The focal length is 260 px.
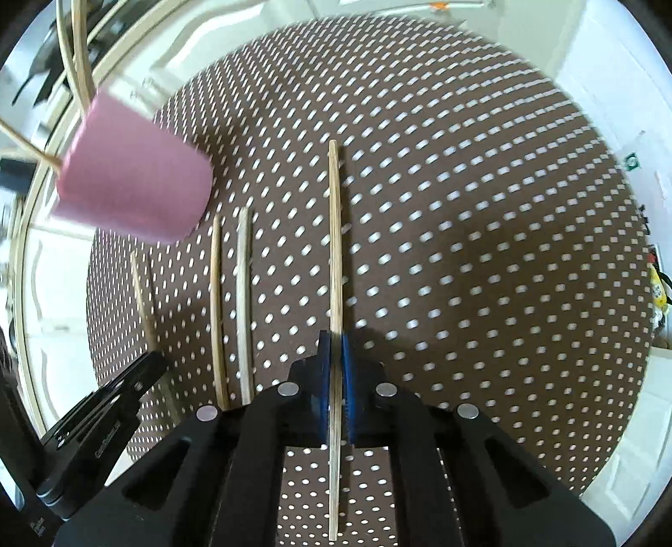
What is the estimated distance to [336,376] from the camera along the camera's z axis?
133 mm

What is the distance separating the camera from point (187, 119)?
20.3cm

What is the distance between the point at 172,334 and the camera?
17.9cm

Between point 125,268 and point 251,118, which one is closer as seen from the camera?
point 251,118

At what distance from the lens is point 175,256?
7.24 inches

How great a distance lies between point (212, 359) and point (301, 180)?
0.139 m

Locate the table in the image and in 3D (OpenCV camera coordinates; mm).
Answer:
(483, 252), at (82, -12, 129)

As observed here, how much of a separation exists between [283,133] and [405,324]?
153mm

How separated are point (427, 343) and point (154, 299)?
216mm

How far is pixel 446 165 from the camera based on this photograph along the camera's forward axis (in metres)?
0.138

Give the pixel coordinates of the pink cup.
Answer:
(135, 184)

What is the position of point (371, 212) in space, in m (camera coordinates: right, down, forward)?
(0.021, -0.035, 0.147)

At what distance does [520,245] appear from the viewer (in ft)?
0.404

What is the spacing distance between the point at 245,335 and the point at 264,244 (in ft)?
0.194

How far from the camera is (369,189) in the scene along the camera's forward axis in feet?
0.488

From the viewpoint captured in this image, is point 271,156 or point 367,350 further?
point 271,156

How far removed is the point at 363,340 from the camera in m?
0.142

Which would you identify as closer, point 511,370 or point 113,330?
point 511,370

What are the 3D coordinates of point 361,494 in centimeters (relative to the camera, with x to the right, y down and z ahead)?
(1.8, 15.1, 13.2)
